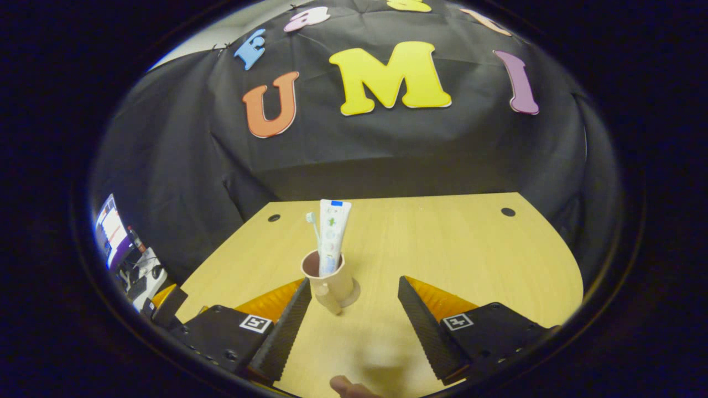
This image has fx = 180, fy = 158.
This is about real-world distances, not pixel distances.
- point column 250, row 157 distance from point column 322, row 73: 0.43 m
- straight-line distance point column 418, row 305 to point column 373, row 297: 0.26 m
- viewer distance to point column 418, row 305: 0.09 m
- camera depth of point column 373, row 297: 0.30 m
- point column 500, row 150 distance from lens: 0.39 m
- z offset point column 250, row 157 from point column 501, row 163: 0.15 m
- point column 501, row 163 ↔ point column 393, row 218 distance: 0.43 m
